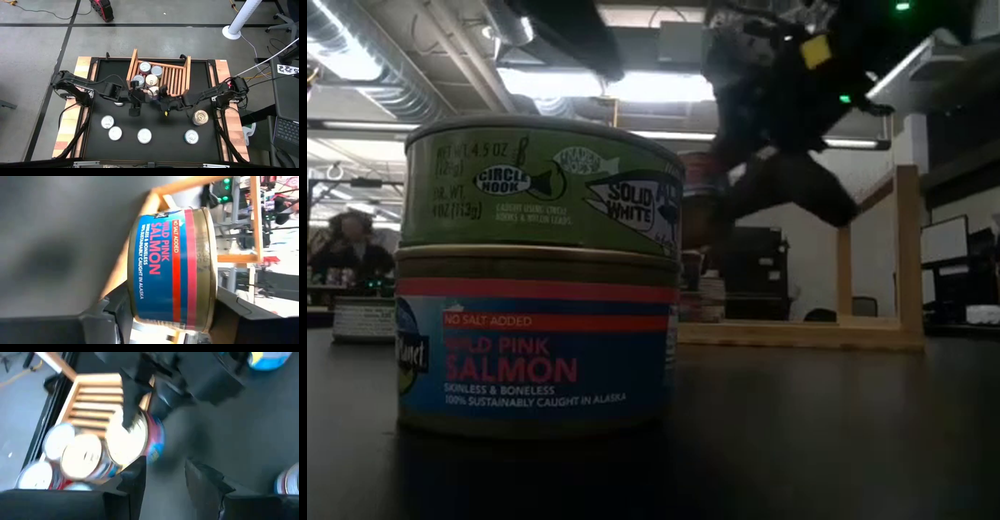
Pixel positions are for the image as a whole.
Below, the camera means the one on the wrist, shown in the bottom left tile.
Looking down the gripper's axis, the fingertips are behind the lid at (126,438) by 9.3 cm.
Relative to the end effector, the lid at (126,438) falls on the left.
